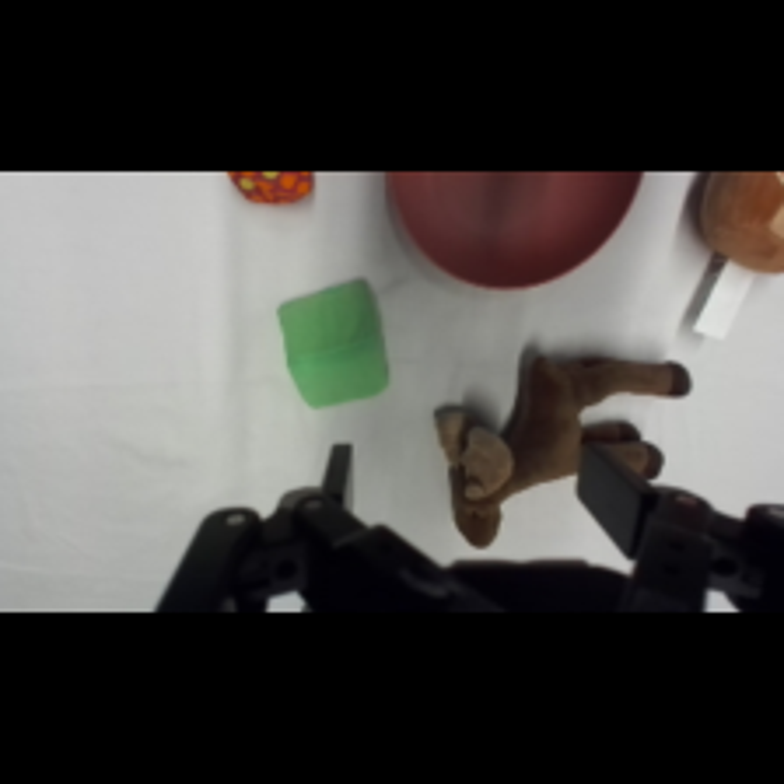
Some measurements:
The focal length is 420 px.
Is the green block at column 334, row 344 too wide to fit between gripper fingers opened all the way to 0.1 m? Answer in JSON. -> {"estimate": false}
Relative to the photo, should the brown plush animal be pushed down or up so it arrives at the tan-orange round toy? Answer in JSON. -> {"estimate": "up"}
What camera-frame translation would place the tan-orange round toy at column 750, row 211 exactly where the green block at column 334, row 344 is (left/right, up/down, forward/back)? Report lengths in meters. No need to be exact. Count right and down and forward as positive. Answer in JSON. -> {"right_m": -0.29, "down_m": 0.09, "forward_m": 0.05}
